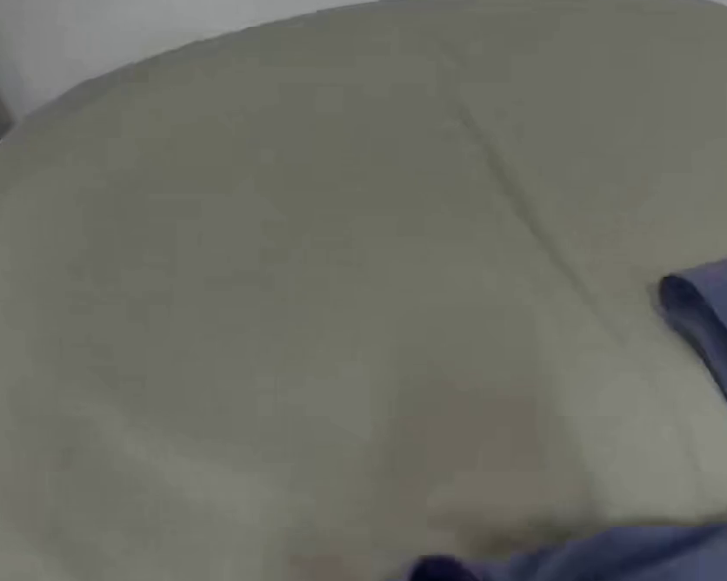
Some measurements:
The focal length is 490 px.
<question>Is pixel 637,340 nearer the camera than pixel 423,222 is? Yes or no?</question>
<answer>Yes</answer>
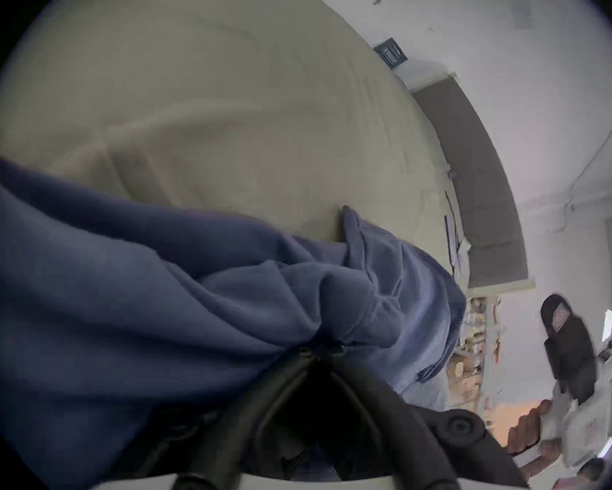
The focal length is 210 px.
<question>Is pixel 324,330 nearer the camera than pixel 280,394 is? Yes or no?</question>
<answer>No</answer>
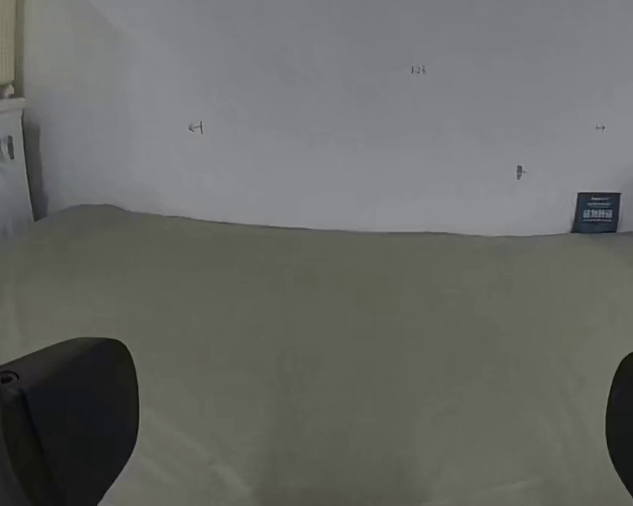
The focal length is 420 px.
<question>Is pixel 622,109 nearer the camera than pixel 203,427 is? Yes or no?</question>
<answer>No</answer>
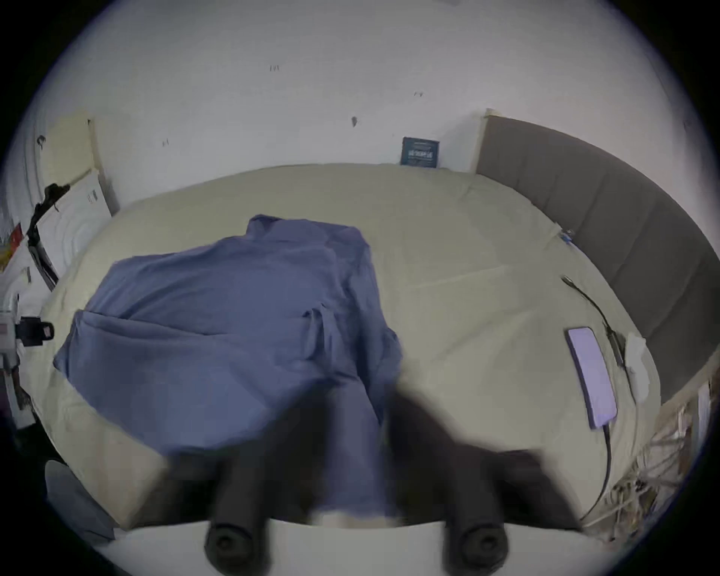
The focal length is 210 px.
<question>Is pixel 362,269 nearer the camera than pixel 456,428 is? Yes or no?</question>
<answer>No</answer>
